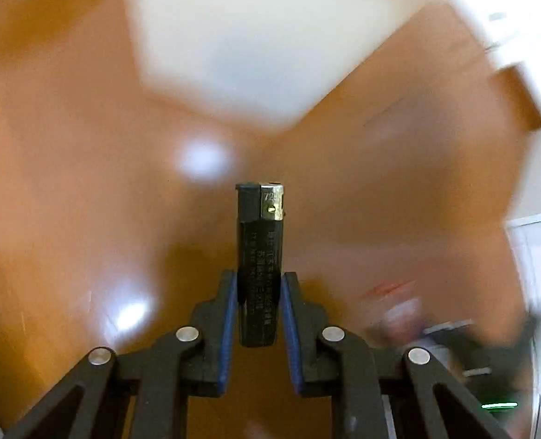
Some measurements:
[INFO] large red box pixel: not visible
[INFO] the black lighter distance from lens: 0.112 m
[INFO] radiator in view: no
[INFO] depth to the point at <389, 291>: 0.309 m
